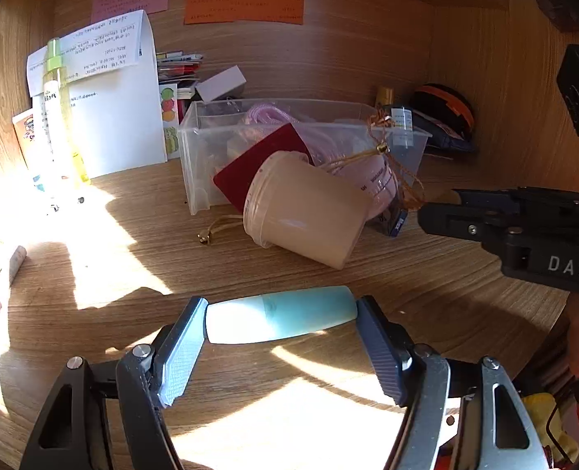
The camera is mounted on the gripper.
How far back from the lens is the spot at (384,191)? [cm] 17.7 cm
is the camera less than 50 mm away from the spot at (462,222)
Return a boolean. false
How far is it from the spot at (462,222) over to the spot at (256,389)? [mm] 132 mm
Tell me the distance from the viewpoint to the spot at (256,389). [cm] 10.3 cm
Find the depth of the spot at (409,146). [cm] 23.7 cm
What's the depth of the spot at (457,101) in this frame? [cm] 34.6 cm
